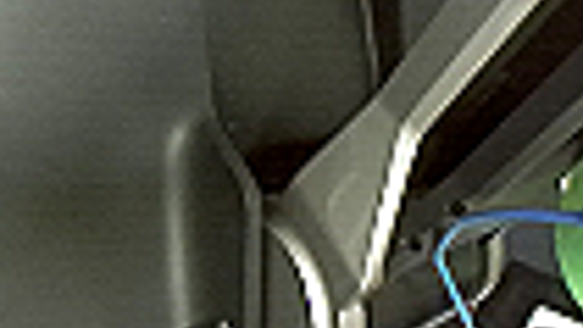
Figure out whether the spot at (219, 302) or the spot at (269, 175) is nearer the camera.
The spot at (219, 302).
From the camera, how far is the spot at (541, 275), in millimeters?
972 mm.
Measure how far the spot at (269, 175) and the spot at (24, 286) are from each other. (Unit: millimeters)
192 mm.
